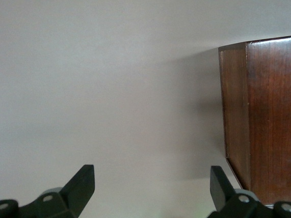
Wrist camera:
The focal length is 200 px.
The lateral shift required before the jaws line up with the box at pixel (277, 120) is 226 mm right.
Along where the gripper points, the separation between its tips and the box at pixel (277, 120) is 213 mm.
